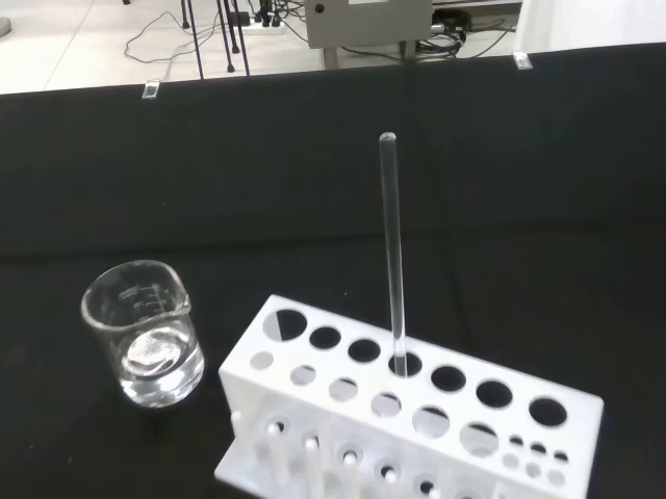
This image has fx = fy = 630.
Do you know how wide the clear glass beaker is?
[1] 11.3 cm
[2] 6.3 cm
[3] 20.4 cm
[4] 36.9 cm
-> [2] 6.3 cm
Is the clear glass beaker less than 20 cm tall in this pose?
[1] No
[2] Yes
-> [2] Yes
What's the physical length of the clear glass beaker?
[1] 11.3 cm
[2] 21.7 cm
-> [1] 11.3 cm
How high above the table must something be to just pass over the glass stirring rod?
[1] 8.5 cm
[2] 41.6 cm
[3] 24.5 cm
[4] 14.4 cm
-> [3] 24.5 cm
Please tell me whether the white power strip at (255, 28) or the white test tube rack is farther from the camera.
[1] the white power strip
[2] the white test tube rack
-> [1] the white power strip
